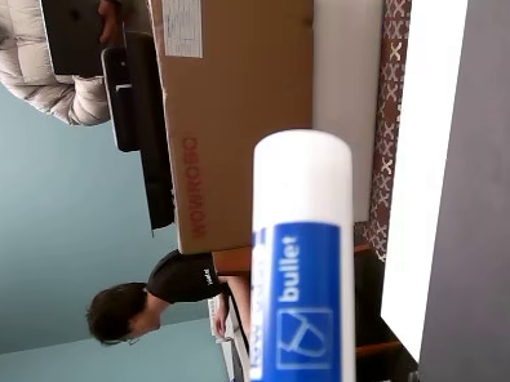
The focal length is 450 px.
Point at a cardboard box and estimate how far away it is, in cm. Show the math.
Location: (235, 40)
Edges: (165, 116), (310, 116)
Size in the image = 310 - 165 = 145 px
True size ≈ 19.6 cm
Depth = focal length · true size / size in the image = 450 · 19.6 / 145 = 60.8 cm
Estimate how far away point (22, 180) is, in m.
2.109
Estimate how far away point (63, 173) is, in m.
2.150
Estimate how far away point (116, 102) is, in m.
0.577
